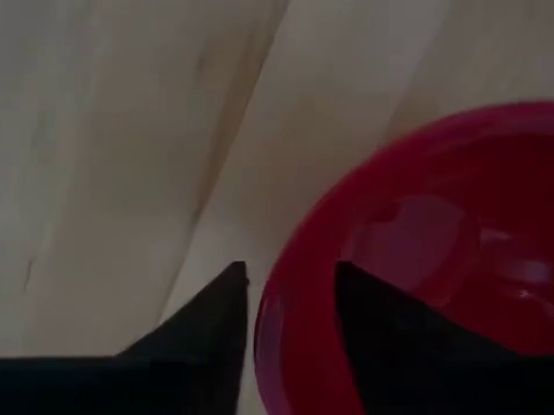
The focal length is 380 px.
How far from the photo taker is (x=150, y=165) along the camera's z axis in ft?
0.396

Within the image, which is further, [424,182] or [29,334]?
[29,334]

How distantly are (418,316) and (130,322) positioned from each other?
108mm

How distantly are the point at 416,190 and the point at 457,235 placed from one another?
2.2cm

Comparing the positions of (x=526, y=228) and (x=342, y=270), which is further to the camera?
(x=526, y=228)

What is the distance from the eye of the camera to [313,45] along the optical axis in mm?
115

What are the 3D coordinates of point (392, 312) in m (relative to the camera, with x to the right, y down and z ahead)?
(0.022, 0.020, 0.072)

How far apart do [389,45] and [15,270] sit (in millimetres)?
146

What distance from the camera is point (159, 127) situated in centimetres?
11.7

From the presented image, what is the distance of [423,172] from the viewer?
0.359ft

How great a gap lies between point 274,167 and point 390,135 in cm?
4.0

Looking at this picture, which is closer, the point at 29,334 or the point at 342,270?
the point at 342,270

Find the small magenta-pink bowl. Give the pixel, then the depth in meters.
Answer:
[468,231], 0.120 meters

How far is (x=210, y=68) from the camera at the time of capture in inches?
4.46

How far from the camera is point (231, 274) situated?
0.091 meters

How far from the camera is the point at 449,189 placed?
0.374 feet

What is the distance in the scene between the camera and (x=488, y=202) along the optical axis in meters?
0.116

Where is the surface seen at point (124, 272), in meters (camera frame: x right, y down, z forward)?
(-0.055, 0.023, 0.131)
